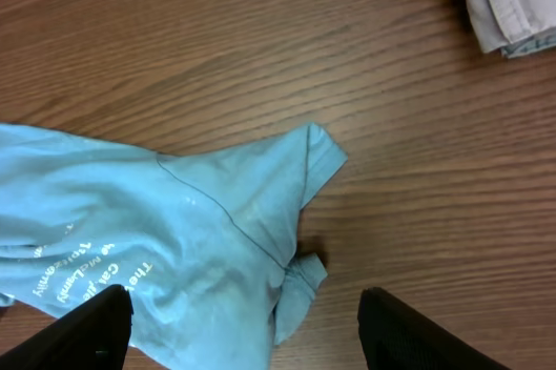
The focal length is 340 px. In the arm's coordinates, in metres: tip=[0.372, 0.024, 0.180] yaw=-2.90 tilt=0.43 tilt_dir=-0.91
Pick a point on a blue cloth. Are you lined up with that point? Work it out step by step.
Blue cloth: at (56, 213)
Spot straight below the gripper: (285, 216)
Offset right in the picture ≈ -0.191 m
Offset up in the picture ≈ -0.003 m
Picture right, in the arm's axes = (cos(yaw), sin(yaw)) = (cos(-2.90), sin(-2.90)) = (-0.971, -0.239)
Picture up, in the arm's axes = (-sin(yaw), cos(yaw)) = (0.239, -0.971)
Move = offset right × picture right + offset up × picture up = -0.191 × (-0.971, -0.239) + (-0.003) × (0.239, -0.971) = (0.185, 0.049) m
Target = tip + move = (0.372, 0.024) + (0.185, 0.049) = (0.557, 0.073) m
Distance to move = √(0.185² + 0.049²) = 0.191 m
Lined up (within 0.02 m)? 0.191 ≥ 0.02, so no
